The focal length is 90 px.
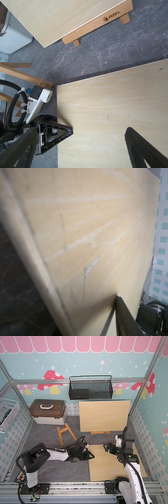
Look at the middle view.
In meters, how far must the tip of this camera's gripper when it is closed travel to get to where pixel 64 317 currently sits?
0.049

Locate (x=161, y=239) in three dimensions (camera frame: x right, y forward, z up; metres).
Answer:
(0.375, 0.406, 0.059)

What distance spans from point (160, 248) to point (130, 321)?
20.00 inches

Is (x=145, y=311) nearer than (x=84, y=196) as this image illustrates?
No

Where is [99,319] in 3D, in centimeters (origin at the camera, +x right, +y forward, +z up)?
(1.3, 7.8, -5.2)

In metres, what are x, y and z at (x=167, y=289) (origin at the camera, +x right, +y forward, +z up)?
(0.463, 0.466, -0.193)

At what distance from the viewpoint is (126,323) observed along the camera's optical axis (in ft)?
0.196

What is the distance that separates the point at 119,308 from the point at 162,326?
25.6cm

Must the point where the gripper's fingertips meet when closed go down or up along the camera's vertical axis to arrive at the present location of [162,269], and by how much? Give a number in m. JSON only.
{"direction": "down", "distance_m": 0.041}

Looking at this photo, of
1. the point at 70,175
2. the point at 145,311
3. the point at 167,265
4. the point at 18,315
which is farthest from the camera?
the point at 167,265

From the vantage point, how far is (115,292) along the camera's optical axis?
0.302 ft

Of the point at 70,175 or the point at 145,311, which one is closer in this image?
the point at 70,175

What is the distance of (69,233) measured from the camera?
45 millimetres

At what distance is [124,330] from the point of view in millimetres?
57

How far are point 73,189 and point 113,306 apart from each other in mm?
101

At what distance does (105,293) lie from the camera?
78 mm

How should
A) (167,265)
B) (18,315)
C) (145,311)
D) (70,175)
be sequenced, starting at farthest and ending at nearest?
(167,265) > (145,311) > (18,315) > (70,175)

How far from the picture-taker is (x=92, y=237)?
5.2 centimetres

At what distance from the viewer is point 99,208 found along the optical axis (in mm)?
51

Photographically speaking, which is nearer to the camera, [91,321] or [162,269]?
[91,321]

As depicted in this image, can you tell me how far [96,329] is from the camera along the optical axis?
0.076 m

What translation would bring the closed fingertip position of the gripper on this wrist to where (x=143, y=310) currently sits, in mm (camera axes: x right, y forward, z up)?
(165, 165, -115)

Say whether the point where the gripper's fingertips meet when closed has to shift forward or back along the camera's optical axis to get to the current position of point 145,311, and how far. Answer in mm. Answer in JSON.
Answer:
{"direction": "forward", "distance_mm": 161}

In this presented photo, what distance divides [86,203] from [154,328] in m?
0.323

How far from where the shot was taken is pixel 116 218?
64 millimetres
